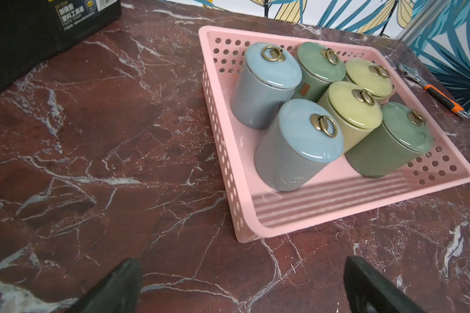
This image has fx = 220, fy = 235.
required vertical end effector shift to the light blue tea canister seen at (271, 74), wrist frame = 1.6 inches up
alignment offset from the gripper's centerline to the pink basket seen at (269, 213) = 1.3 inches to the right, then 4.1 inches down
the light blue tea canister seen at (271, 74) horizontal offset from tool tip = 1.4 inches to the right
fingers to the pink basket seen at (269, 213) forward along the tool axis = 5.4 inches
